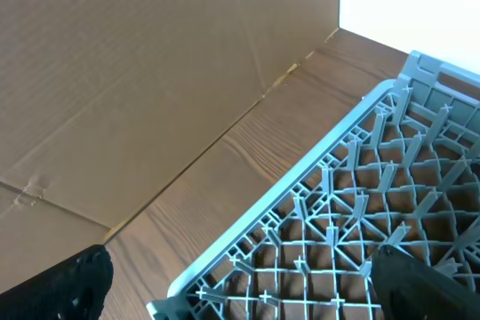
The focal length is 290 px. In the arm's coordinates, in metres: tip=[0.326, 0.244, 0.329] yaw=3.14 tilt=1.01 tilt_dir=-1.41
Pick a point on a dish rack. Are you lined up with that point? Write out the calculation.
Dish rack: at (405, 182)
Where the gripper would land if it went straight down: (301, 314)
Gap right in the picture ≈ 0.166 m
Gap up in the picture ≈ 0.165 m
Picture right, in the arm's axes = (cos(yaw), sin(yaw)) = (cos(3.14), sin(3.14)) = (-1.000, 0.002)
Picture up, in the arm's axes = (-sin(yaw), cos(yaw)) = (-0.002, -1.000)
Move = gap right × picture right + gap up × picture up = 0.166 × (-1.000, 0.002) + 0.165 × (-0.002, -1.000) = (-0.166, -0.165) m
New position = tip + move = (0.326, 0.244) + (-0.166, -0.165) = (0.160, 0.079) m
Length of the move = √((-0.166)² + (-0.165)²) = 0.234 m
Lined up (within 0.02 m)? 0.234 ≥ 0.02, so no
